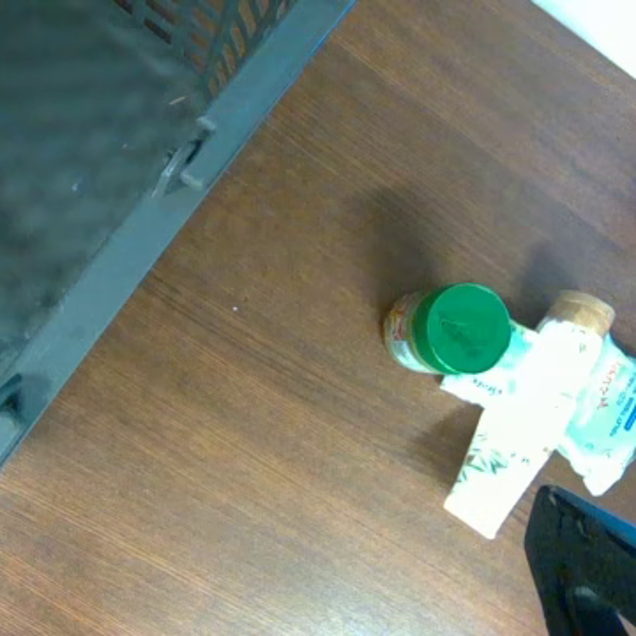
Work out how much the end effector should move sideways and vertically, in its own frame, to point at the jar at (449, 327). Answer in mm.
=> Move the gripper 141mm right and 111mm down.
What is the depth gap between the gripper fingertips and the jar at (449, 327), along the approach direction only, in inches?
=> Around 11in forward.
